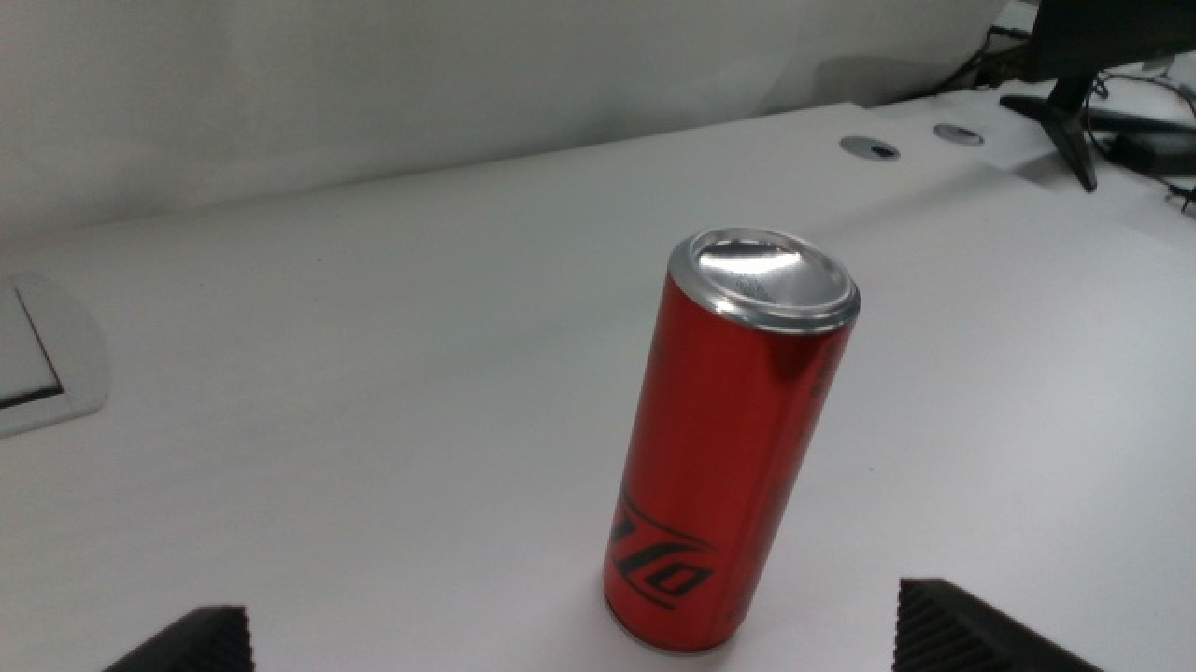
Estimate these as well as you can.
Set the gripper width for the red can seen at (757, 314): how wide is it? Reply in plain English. The red can seen at (757, 314): about 50 millimeters.
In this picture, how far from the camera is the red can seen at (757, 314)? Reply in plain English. Roughly 215 millimeters.
